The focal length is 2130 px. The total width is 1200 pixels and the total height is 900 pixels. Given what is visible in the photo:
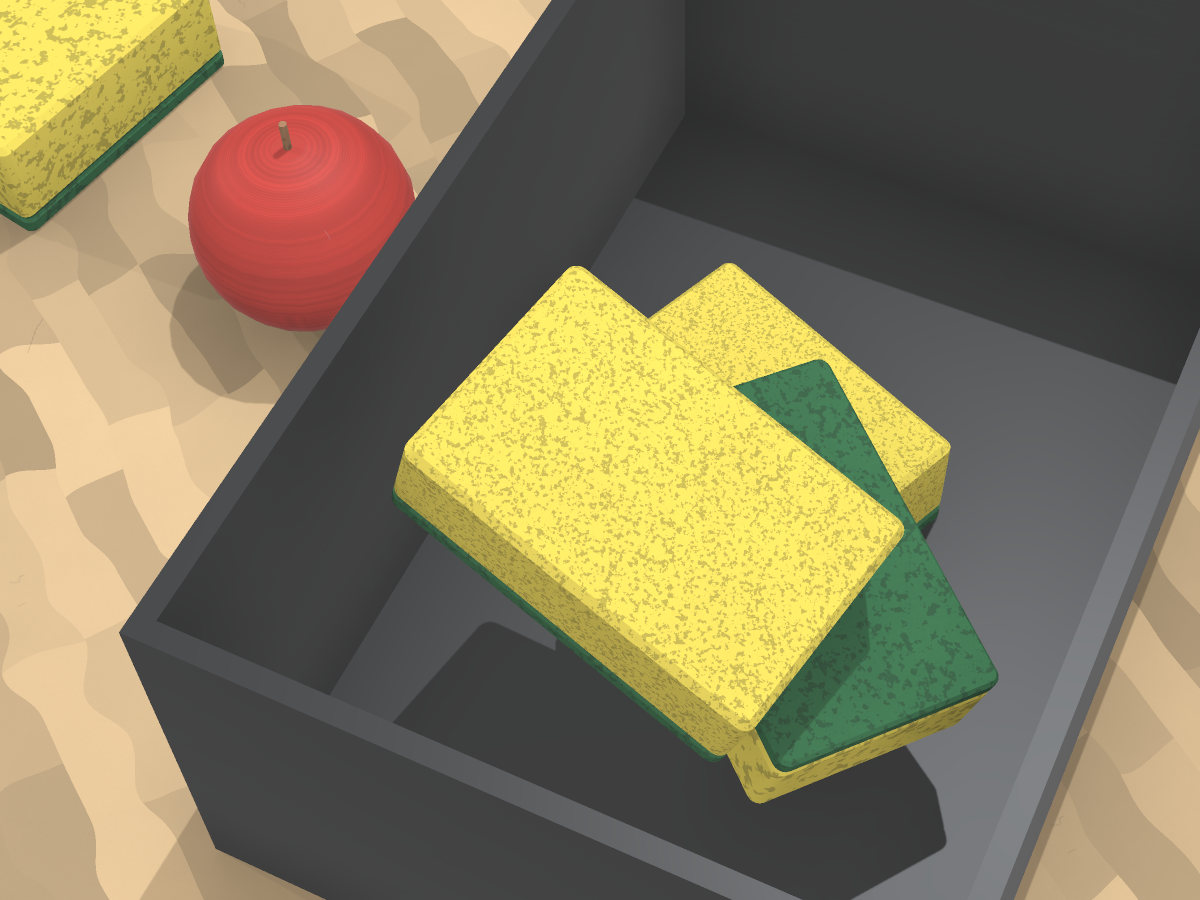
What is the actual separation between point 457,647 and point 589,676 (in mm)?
39

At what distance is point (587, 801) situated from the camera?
1.902 feet

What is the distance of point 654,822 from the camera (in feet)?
1.89

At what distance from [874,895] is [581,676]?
0.10m

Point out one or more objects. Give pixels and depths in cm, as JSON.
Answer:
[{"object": "sponge", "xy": [644, 512], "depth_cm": 50.0}]

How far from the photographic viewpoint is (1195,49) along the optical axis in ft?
1.97

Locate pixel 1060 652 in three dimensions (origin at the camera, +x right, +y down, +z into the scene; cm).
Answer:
(13.0, 5.7, 60.1)

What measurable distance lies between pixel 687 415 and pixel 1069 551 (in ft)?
0.53

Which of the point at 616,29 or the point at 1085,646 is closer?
the point at 1085,646

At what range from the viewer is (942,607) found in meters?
0.54

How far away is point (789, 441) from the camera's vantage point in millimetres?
513

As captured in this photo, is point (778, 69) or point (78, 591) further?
point (778, 69)

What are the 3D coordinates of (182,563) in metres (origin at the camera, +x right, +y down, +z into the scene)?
(-0.096, 0.026, 0.489)

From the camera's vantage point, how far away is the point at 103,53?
27.31 inches

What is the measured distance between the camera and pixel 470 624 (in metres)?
0.61

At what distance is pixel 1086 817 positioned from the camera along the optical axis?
57.6 centimetres

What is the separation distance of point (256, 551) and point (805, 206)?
254 millimetres

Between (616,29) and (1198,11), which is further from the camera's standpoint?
(616,29)
